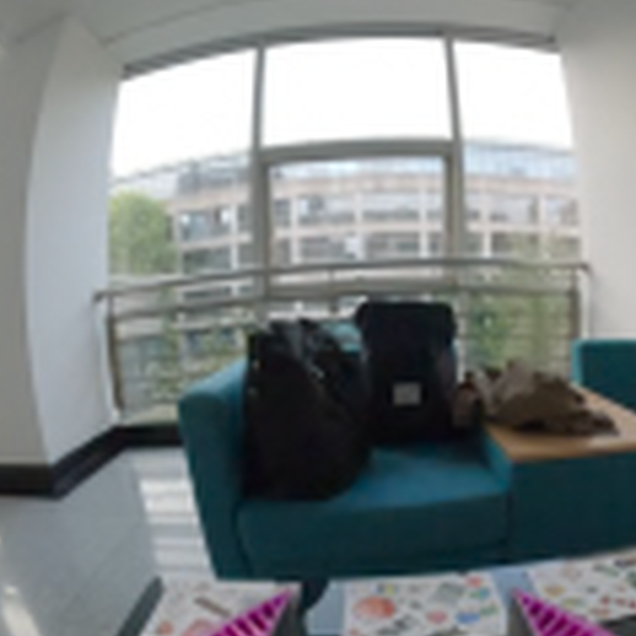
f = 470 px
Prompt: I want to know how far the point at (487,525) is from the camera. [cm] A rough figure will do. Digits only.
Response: 89

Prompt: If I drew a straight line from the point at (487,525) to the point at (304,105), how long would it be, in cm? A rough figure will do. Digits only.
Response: 291

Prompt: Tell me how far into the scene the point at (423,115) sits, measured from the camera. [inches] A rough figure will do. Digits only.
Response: 115

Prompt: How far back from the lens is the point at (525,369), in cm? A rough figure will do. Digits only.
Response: 105

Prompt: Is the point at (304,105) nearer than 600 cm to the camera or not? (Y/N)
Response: Y

